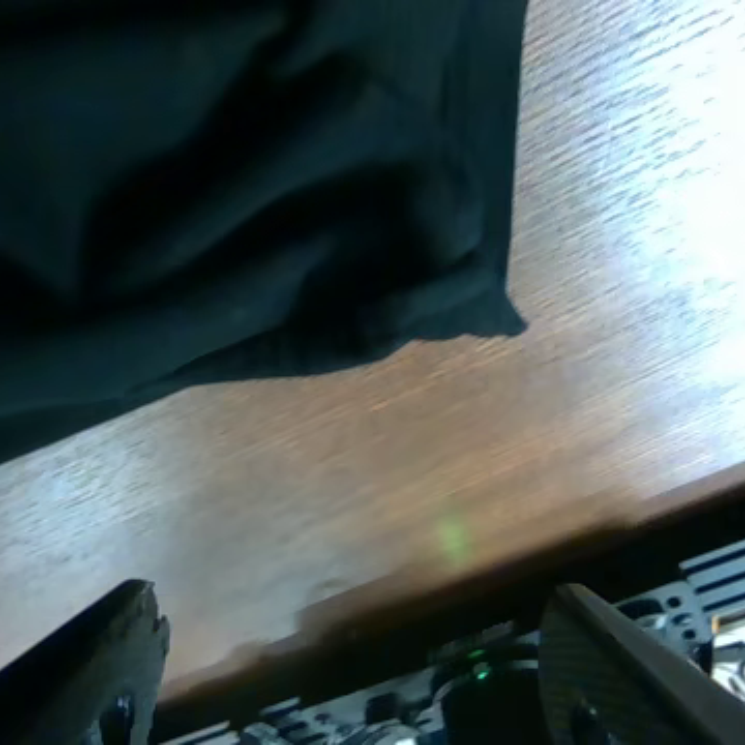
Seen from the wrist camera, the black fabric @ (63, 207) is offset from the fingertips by 0.074m to the left.
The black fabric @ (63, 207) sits 0.171m from the camera.
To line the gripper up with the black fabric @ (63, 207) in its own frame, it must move 0.038m up.
